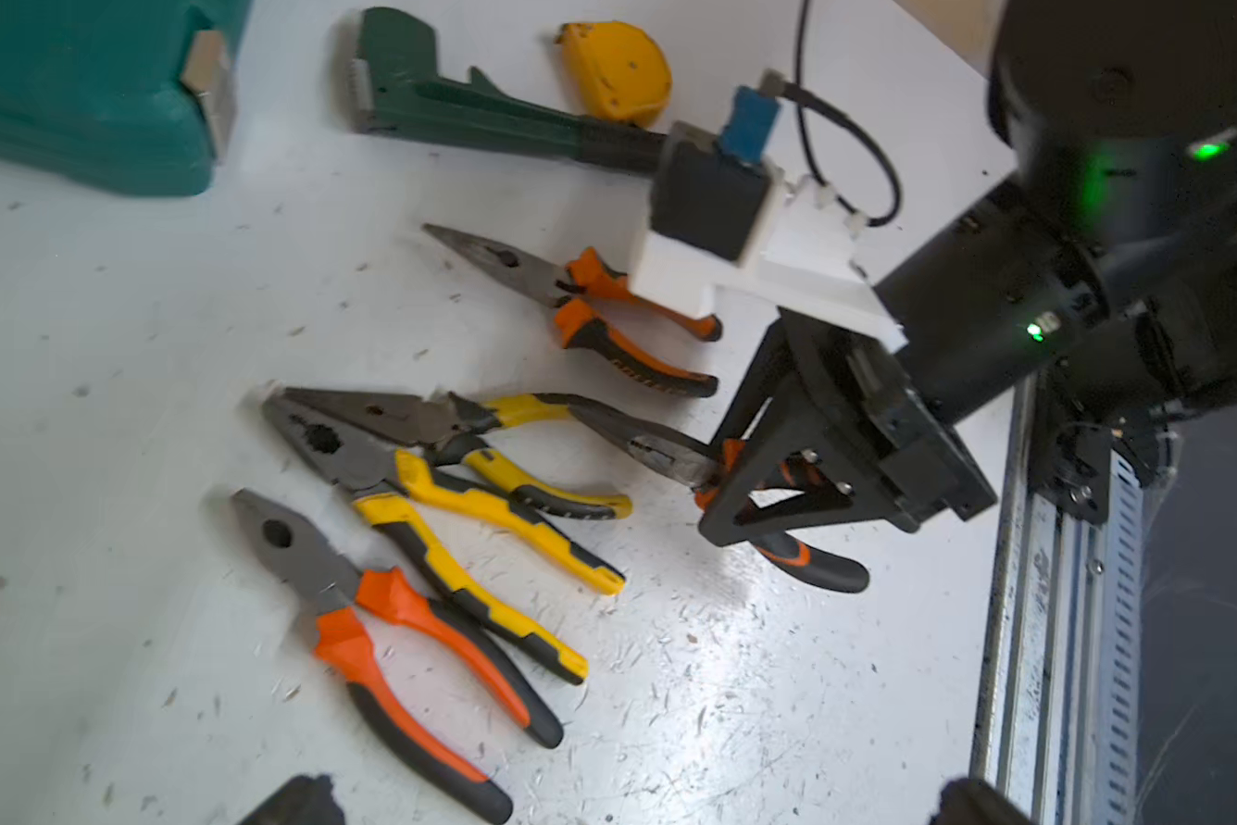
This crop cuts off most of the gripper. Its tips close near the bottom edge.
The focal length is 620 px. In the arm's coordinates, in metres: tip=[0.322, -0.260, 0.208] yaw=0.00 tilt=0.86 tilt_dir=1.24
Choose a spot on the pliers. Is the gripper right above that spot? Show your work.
Pliers: pixel (558, 284)
Where the gripper would land: (478, 726)
Offset right in the image ≈ 0.022 m
Offset up in the image ≈ 0.199 m
Image right, in the arm's axes = (cos(yaw), sin(yaw)) = (cos(0.00), sin(0.00)) = (1.000, 0.000)
Image up, in the arm's axes = (-sin(yaw), cos(yaw)) = (0.000, 1.000)
Move = offset right · image right + offset up · image up = 0.022 · (1.000, 0.000) + 0.199 · (0.000, 1.000) = (0.022, 0.199) m
Target = tip + move = (0.322, -0.260) + (0.022, 0.199) = (0.344, -0.061) m
Distance to move = √(0.022² + 0.199²) = 0.200 m
Lined up (within 0.02 m)? 0.200 ≥ 0.02, so no
